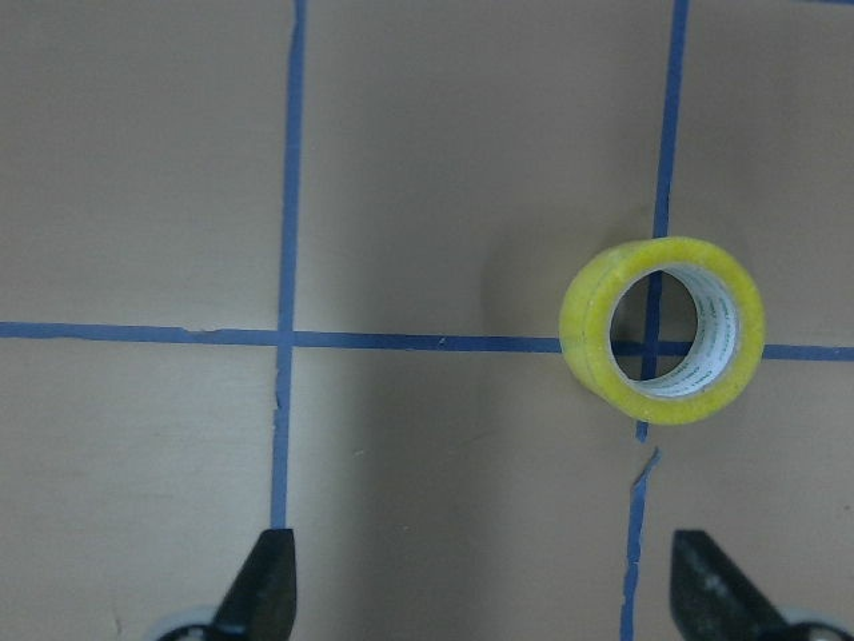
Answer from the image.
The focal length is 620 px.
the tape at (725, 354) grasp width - 119 millimeters
